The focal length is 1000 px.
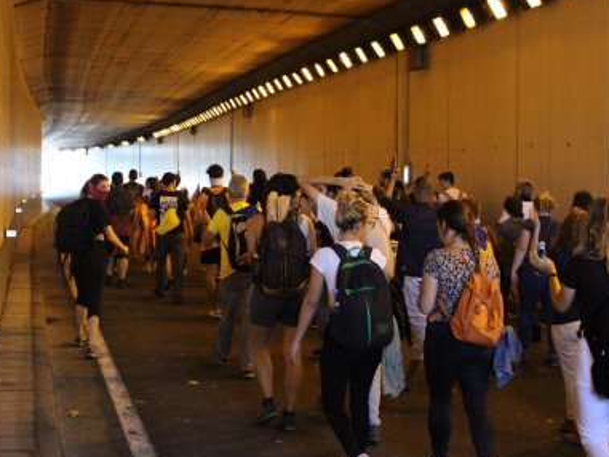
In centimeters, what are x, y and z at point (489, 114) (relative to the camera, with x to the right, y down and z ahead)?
(305, -188, 1655)

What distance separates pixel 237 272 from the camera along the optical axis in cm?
1008

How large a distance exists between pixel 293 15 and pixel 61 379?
11.6m

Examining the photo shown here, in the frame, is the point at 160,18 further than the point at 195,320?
Yes

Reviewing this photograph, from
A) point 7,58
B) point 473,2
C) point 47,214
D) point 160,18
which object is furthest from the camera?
point 47,214

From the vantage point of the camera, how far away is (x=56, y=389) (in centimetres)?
939

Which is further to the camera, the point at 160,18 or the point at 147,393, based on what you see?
the point at 160,18

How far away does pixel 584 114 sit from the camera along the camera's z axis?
13.8 metres

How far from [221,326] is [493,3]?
8061 millimetres

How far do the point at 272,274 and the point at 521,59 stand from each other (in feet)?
29.2

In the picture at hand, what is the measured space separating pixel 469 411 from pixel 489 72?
35.7ft

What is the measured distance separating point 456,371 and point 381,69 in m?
15.2

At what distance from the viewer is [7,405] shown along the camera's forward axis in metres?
7.88

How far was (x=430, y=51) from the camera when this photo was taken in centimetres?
1867

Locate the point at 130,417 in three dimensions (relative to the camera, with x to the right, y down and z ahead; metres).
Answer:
(-1.45, 1.57, 8.36)

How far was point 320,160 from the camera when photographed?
25538 mm

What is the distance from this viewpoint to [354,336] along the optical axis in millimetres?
6233

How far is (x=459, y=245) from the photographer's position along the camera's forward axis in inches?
254

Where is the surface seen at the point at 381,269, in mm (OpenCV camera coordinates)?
(492, 261, 6489)

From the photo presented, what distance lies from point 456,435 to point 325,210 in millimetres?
2058

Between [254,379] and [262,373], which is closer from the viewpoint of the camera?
[262,373]

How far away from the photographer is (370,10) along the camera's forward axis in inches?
760

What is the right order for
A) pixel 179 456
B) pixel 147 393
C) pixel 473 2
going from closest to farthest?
pixel 179 456
pixel 147 393
pixel 473 2
